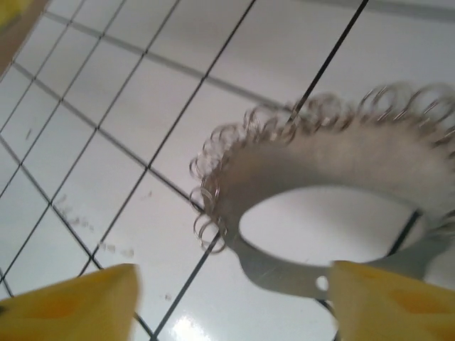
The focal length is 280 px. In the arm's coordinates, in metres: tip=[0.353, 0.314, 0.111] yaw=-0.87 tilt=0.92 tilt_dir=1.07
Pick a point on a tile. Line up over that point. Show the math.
Tile: pixel (157, 92)
Spot straight below the gripper: (300, 278)
Offset right in the image ≈ -0.124 m
Offset up in the image ≈ 0.180 m
Image right, in the arm's axes = (cos(yaw), sin(yaw)) = (cos(-0.87), sin(-0.87)) = (0.645, -0.764)
Image up, in the arm's axes = (-sin(yaw), cos(yaw)) = (0.764, 0.645)
Move = offset right · image right + offset up · image up = -0.124 · (0.645, -0.764) + 0.180 · (0.764, 0.645) = (0.058, 0.211) m
New position = tip + move = (0.353, 0.314) + (0.058, 0.211) = (0.411, 0.525) m
Length of the move = √(0.058² + 0.211²) = 0.219 m
Lined up to begin with (within 0.02 m)? 0.219 ≥ 0.02, so no
